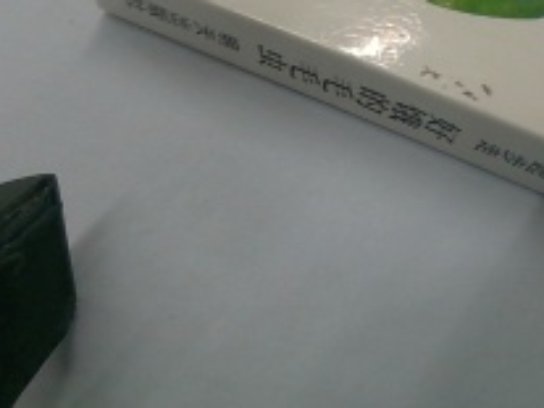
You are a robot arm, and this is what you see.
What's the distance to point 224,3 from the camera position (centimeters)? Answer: Somewhere near 9.9 cm.
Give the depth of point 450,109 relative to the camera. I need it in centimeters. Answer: Somewhere near 9.5 cm.
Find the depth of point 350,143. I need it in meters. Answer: It's roughly 0.107 m from the lens.
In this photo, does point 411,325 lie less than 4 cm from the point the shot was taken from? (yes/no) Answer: no
